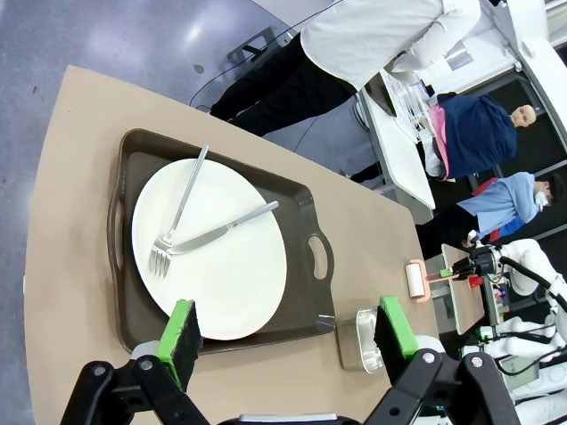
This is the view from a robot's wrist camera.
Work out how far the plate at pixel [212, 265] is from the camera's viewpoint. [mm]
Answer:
I'd estimate 429 mm.
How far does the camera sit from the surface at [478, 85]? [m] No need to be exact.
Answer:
3.62 m from the camera.
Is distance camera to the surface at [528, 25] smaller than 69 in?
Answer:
no
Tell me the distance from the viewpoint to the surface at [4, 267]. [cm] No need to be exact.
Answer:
79 cm, roughly.
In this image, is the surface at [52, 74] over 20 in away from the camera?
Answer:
yes
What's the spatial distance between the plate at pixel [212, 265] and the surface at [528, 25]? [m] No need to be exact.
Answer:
About 4.73 m apart.
